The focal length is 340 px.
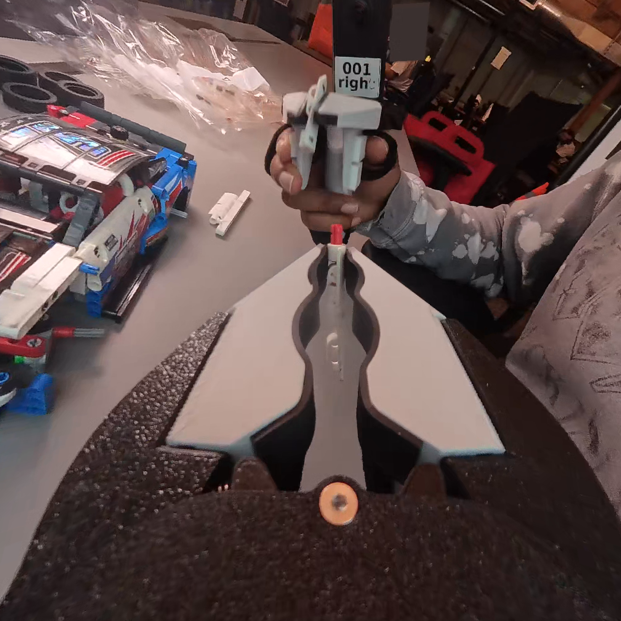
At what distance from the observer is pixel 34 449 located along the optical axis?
17.1cm

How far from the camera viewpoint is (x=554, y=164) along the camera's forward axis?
117.79 inches

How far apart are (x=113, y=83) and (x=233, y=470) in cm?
57.0

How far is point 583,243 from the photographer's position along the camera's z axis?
0.279m

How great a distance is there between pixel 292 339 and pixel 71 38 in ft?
2.128

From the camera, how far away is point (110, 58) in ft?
1.562

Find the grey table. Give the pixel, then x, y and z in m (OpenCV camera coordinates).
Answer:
(213, 274), at (-0.080, -0.032, 0.296)

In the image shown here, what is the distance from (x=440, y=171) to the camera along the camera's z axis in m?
1.060

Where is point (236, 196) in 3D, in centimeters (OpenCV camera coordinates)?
(-8.2, -13.1, 38.6)

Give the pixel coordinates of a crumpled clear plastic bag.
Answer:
(161, 64)

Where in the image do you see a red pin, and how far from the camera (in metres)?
(336, 233), 0.137 metres

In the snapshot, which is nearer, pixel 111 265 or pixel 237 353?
pixel 237 353

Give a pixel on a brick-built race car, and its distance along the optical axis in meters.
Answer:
(43, 213), 0.200 meters

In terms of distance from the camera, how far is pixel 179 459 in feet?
0.217

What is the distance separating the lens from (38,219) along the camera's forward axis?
0.197 metres

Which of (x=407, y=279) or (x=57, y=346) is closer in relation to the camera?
(x=57, y=346)

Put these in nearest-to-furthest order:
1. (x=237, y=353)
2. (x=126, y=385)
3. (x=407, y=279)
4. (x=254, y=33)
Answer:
1. (x=237, y=353)
2. (x=126, y=385)
3. (x=407, y=279)
4. (x=254, y=33)

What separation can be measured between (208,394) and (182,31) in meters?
0.696

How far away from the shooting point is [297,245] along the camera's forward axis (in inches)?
14.96

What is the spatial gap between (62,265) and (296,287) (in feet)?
0.479

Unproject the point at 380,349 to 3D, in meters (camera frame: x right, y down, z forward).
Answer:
(0.018, 0.010, 0.085)
